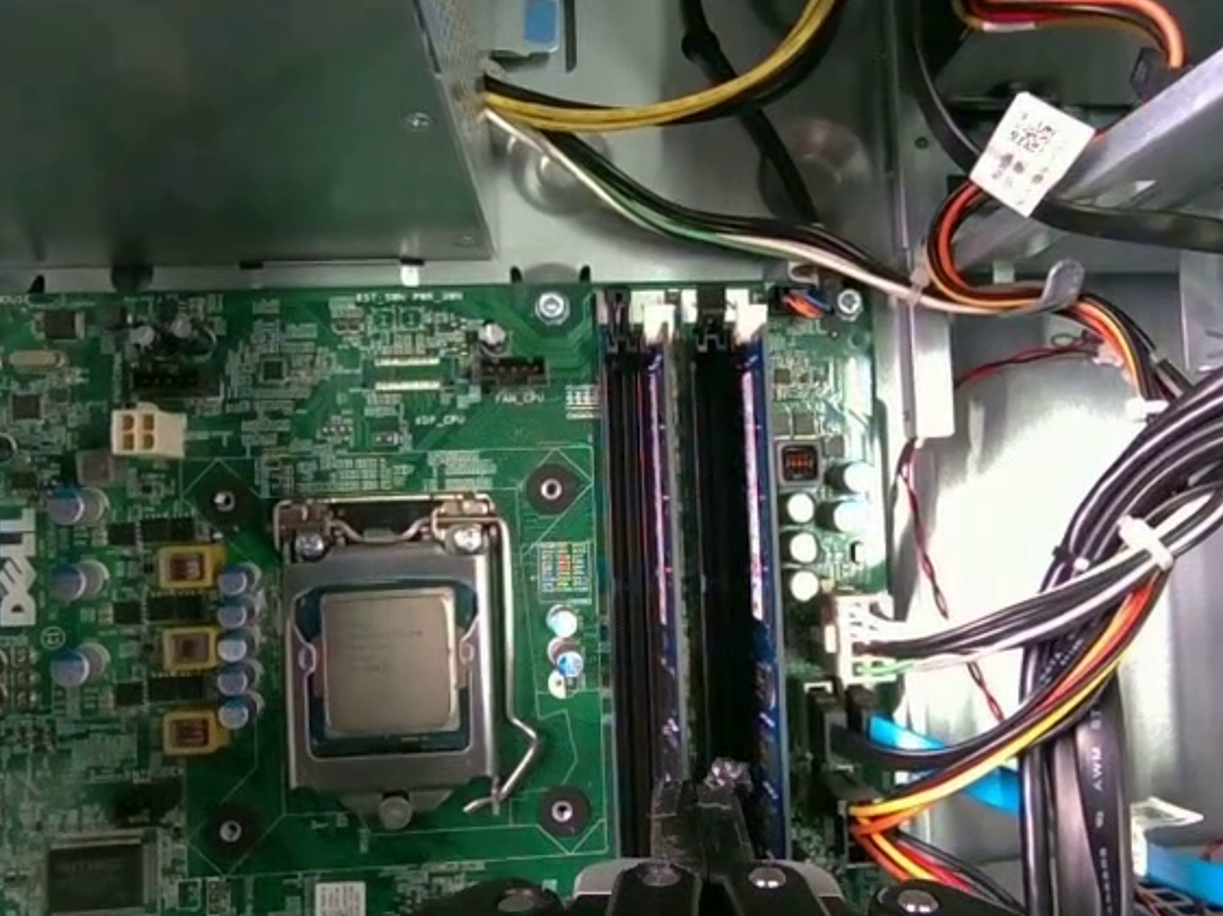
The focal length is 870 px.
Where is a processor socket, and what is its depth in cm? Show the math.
Pixel: (386, 675)
Opposite edges: (386, 591), (391, 735)
Apparent size = √((391 − 386)² + (735 − 591)²) = 144 px
Actual size ≈ 3.2 cm
Distance from the camera = focal length × actual size / apparent size = 870 × 3.2 / 144 = 19.3 cm
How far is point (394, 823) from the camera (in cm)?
19.5
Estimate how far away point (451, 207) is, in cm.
18.0
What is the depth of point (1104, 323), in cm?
18.9
